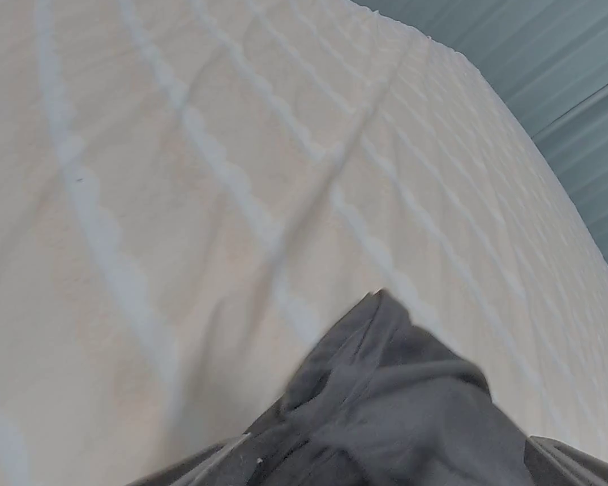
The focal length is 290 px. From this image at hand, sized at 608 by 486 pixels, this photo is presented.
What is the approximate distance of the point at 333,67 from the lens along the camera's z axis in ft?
1.06

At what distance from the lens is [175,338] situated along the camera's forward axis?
4.77 inches

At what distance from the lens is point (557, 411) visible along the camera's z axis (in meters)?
0.20

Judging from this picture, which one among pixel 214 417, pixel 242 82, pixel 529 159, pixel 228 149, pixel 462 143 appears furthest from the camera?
pixel 529 159

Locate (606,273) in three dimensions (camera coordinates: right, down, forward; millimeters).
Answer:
(1024, 56, 667)

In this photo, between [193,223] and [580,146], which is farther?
[580,146]

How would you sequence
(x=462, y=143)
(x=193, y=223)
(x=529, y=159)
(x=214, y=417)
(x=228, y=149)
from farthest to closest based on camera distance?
1. (x=529, y=159)
2. (x=462, y=143)
3. (x=228, y=149)
4. (x=193, y=223)
5. (x=214, y=417)

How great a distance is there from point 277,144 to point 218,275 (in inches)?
4.36

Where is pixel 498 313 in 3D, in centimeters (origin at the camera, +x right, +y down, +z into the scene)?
(18.0, 6.2, 22.9)

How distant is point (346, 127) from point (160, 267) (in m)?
0.20

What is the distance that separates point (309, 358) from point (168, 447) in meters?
0.07

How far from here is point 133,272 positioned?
128mm

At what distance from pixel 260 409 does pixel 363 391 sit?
0.05 m

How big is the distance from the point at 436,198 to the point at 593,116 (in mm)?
1345

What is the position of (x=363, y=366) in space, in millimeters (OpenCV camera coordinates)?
(28, 62, 139)

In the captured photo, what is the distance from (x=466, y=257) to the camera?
24.8cm

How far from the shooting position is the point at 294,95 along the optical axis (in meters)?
0.26

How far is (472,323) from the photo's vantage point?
0.672ft

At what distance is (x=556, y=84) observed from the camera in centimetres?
94.0

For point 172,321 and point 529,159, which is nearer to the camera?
point 172,321

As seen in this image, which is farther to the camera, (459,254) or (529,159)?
(529,159)

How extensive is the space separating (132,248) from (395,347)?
5.66 inches

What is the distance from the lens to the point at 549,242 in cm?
41.2
